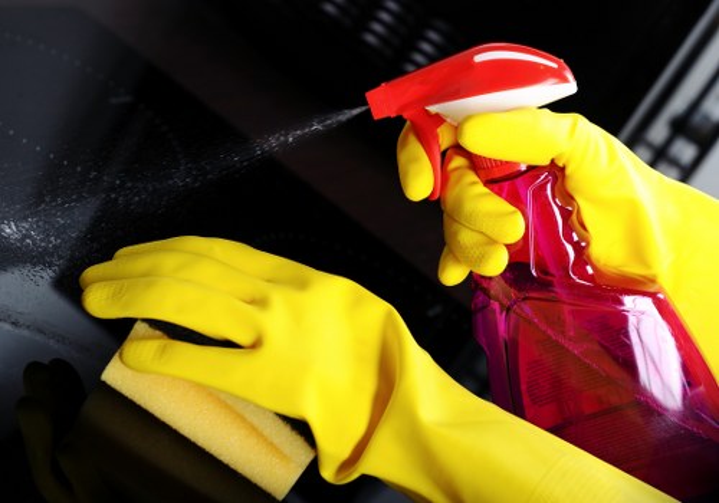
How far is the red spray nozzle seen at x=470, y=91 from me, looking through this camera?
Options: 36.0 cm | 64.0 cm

64.0 cm

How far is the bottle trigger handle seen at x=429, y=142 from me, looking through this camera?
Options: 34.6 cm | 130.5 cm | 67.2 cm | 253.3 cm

67.2 cm

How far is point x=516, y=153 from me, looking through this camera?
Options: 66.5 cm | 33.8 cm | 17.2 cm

66.5 cm

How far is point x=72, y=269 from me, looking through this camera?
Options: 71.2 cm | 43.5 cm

71.2 cm

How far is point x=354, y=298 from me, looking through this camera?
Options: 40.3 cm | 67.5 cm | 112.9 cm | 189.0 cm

67.5 cm

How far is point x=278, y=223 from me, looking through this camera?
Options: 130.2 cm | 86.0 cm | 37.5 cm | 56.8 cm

86.0 cm

